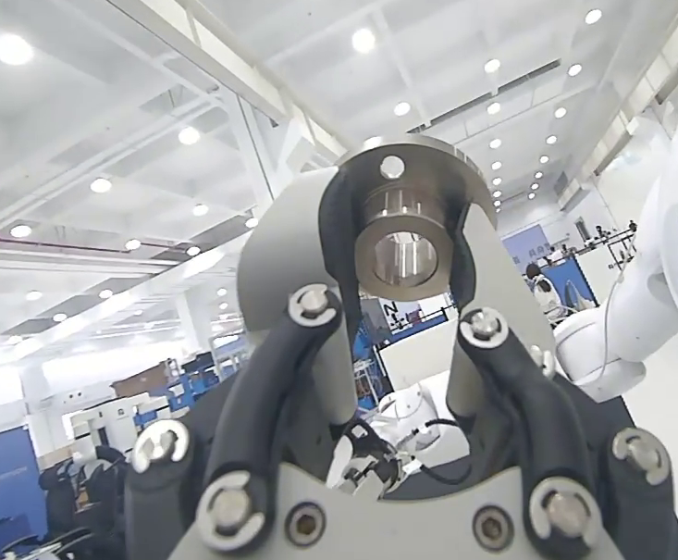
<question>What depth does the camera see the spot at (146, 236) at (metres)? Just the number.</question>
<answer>8.313</answer>
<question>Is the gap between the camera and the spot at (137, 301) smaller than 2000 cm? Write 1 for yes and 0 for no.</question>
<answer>1</answer>
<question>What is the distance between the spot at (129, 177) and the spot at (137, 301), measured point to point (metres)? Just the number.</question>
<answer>2.531</answer>
